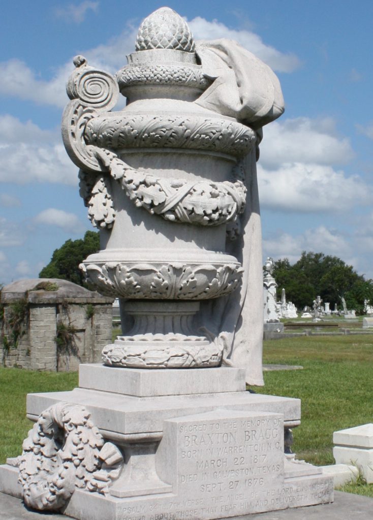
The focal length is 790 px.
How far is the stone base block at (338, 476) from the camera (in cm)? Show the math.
Endpoints: (323, 473), (357, 468)
True size ≈ 29.0 cm
Size in pixels = √((357 − 323)² + (473 − 468)²) = 34 px
Distance = focal length × true size ÷ size in pixels = 790 × 29.0 ÷ 34 = 673.8 cm
